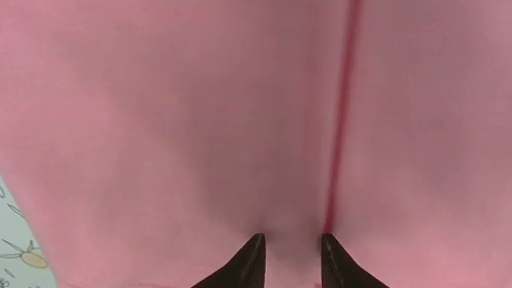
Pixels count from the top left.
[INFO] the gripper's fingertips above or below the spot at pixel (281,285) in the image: Above.
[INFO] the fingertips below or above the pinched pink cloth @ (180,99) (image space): Below.
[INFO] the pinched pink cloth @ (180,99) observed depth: 12.1 centimetres.
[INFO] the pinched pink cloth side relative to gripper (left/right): Left.
